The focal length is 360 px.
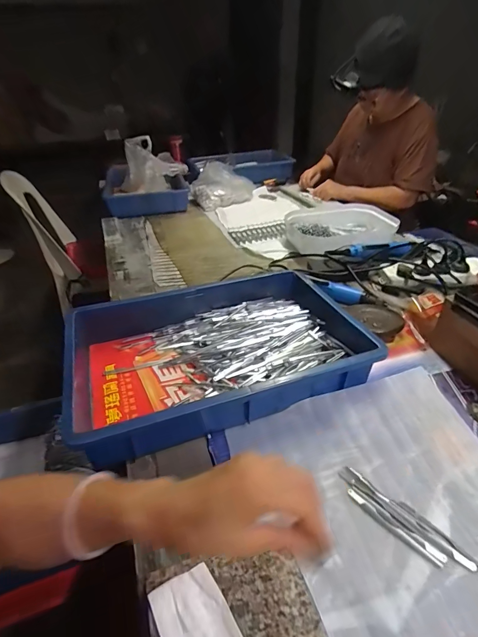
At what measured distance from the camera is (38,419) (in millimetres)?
669

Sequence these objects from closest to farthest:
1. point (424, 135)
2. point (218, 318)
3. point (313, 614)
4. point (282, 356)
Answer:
point (313, 614), point (282, 356), point (218, 318), point (424, 135)

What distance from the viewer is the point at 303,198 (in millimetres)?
1348

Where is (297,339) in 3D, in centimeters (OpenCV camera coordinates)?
(9.9, 3.6, 60.1)

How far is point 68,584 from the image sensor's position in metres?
0.505

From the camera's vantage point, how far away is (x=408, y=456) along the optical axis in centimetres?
44.6

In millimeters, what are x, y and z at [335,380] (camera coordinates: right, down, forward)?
(135, 87, 496)

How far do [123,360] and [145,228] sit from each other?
706mm

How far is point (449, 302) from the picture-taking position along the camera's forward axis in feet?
1.786

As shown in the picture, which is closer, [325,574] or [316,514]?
[316,514]

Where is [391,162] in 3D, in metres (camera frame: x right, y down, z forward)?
(0.540, -0.551, 1.255)

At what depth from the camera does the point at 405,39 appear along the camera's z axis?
40.75 inches

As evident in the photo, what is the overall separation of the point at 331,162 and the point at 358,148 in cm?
17.4

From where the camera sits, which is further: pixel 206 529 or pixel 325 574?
pixel 325 574

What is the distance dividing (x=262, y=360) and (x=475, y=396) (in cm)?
31.9

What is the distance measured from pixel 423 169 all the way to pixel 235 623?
1321 millimetres

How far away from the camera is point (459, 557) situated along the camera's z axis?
13.77 inches

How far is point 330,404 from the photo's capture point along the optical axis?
50.5cm

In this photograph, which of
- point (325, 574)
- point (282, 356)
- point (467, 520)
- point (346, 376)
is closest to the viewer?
point (325, 574)

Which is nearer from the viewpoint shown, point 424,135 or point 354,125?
point 424,135

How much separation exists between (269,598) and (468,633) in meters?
0.174

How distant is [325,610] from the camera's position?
31.9 cm

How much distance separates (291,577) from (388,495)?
15.8 centimetres
